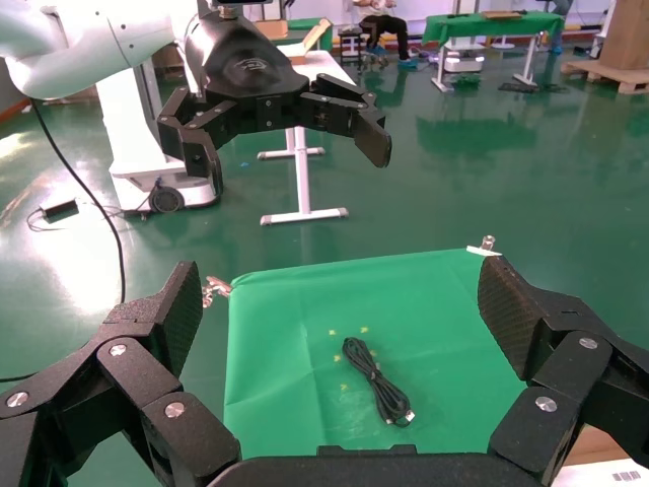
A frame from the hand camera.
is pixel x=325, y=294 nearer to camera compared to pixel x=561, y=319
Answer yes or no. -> No.
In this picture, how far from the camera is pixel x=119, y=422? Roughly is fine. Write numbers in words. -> Ten centimetres.
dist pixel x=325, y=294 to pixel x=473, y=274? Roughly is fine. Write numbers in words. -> Thirty-two centimetres.
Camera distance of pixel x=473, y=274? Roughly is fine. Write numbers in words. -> Ninety-five centimetres.
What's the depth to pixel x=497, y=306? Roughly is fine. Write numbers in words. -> Fourteen centimetres.
